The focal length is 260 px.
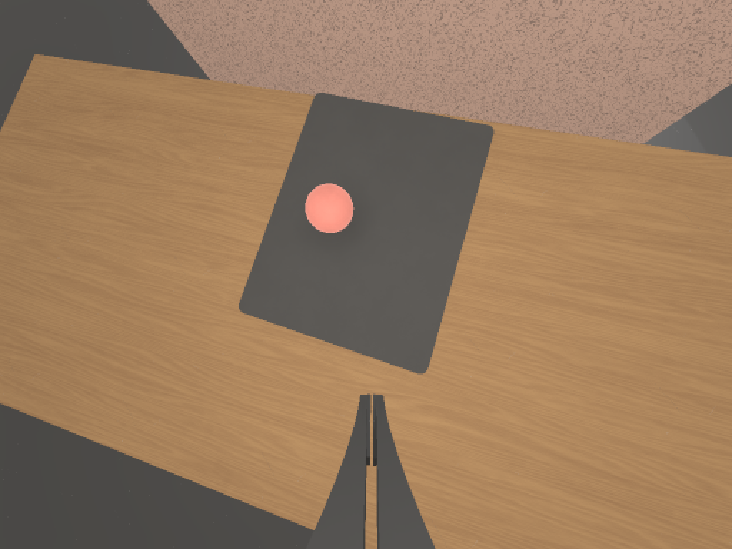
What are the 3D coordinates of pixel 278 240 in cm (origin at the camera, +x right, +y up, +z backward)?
(-13.6, 5.2, -40.5)

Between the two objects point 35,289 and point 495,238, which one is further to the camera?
point 35,289

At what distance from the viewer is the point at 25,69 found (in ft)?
4.703

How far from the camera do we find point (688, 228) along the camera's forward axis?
0.344m

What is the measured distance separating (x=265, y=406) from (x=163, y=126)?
506 millimetres

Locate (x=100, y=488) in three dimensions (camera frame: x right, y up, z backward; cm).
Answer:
(-107.2, -86.4, -105.7)

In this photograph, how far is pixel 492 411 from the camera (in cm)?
34.0

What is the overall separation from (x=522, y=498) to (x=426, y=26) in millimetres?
866

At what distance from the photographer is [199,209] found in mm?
431

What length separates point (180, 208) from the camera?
17.13 inches

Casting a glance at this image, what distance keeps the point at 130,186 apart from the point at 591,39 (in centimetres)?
91.9

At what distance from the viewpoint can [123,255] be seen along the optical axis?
1.426ft

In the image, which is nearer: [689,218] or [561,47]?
[689,218]

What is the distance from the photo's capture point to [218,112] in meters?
0.454

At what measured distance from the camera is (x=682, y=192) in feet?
1.152

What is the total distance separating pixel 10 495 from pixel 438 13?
89.46 inches

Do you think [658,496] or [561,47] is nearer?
[658,496]
